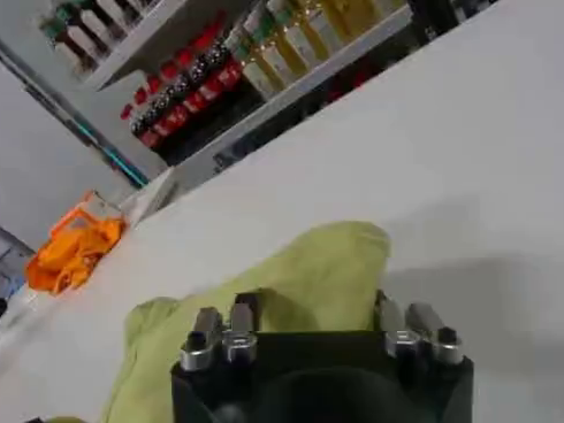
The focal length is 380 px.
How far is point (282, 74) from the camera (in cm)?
101.5
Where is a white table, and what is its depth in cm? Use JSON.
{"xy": [503, 172], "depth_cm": 23.9}
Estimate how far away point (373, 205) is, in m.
0.302
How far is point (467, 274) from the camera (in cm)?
20.5
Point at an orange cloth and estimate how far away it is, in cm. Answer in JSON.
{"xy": [71, 253], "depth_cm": 81.2}
